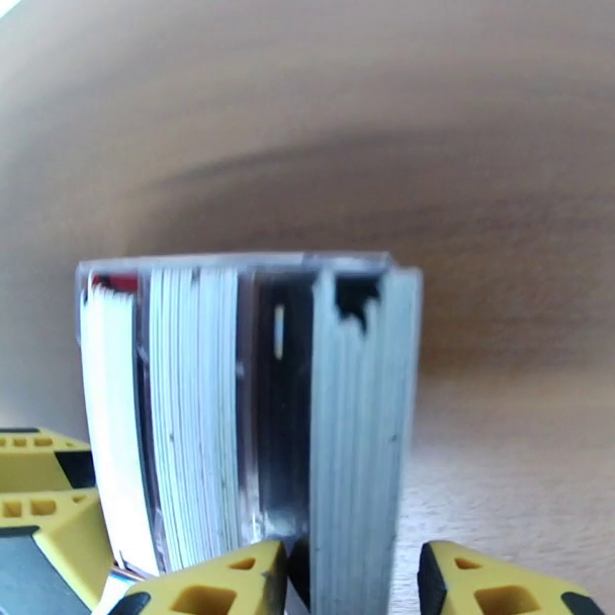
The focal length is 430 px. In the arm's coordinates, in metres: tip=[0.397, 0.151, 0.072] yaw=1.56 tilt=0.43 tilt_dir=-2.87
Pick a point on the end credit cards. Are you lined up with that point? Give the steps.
End credit cards: pixel (361, 426)
Going straight down, the gripper lands at: (379, 546)
Offset right in the picture ≈ -0.002 m
Offset up in the picture ≈ 0.032 m
Picture right, in the arm's axes = (cos(yaw), sin(yaw)) = (cos(1.56), sin(1.56)) = (0.011, 1.000)
Picture up, in the arm's axes = (-sin(yaw), cos(yaw)) = (-1.000, 0.011)
Move = offset right × picture right + offset up × picture up = -0.002 × (0.011, 1.000) + 0.032 × (-1.000, 0.011) = (-0.032, -0.002) m
New position = tip + move = (0.397, 0.151) + (-0.032, -0.002) = (0.365, 0.149) m
Distance to move = √((-0.032)² + (-0.002)²) = 0.032 m
Lined up (within 0.02 m)? 0.032 ≥ 0.02, so no
